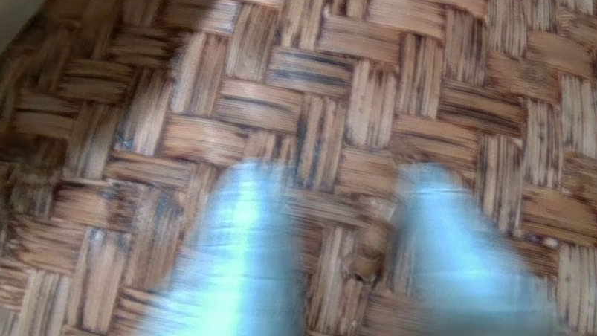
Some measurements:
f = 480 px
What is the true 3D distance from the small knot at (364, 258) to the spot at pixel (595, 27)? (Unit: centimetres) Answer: around 10.5 centimetres
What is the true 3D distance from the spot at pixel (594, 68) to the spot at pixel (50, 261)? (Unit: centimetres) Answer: around 16.6 centimetres
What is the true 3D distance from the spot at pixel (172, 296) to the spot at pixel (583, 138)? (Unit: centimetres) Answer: around 12.2 centimetres
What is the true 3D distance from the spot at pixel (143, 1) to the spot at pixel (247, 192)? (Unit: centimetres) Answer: around 6.9 centimetres
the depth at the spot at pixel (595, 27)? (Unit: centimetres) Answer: around 15.1 centimetres
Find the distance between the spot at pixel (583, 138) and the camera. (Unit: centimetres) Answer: around 13.7 centimetres
